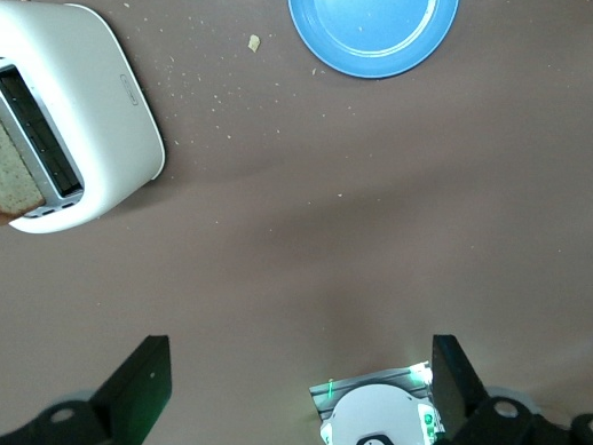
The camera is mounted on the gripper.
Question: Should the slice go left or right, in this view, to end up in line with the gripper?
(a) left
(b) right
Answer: b

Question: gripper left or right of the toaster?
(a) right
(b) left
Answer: a

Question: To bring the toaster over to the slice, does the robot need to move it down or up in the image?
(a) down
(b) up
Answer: a

